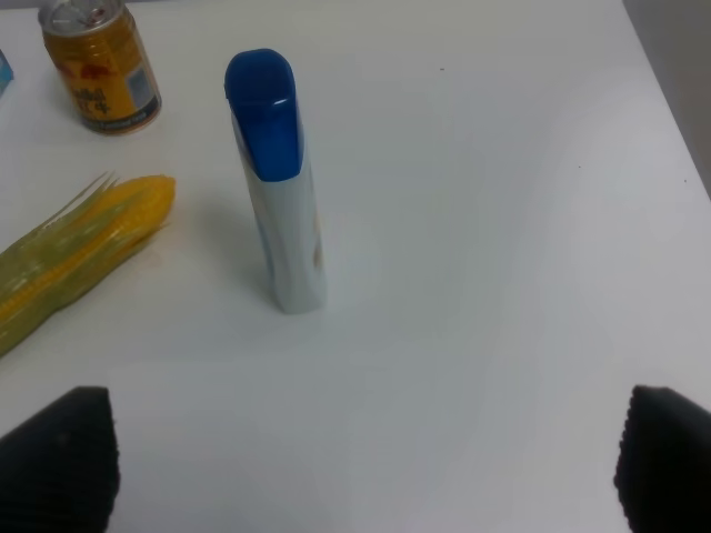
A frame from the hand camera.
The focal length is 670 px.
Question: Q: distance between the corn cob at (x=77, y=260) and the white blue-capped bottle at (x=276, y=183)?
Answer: 16.8 centimetres

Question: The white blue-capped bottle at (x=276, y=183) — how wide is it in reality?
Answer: 3.1 centimetres

